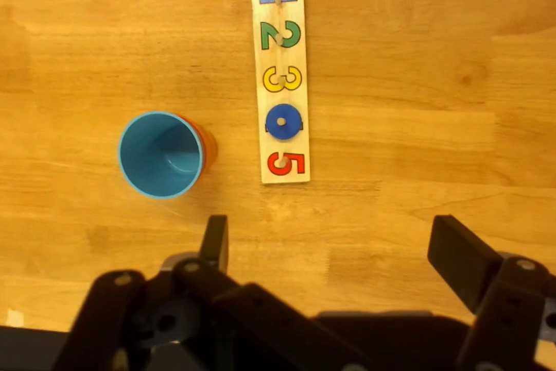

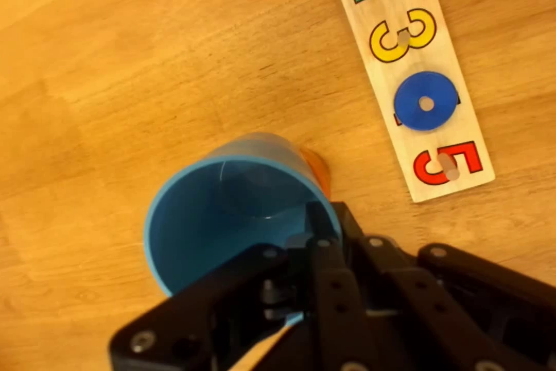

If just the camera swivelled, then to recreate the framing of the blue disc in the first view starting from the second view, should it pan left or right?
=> Right.
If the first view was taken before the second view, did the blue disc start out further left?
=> Yes.
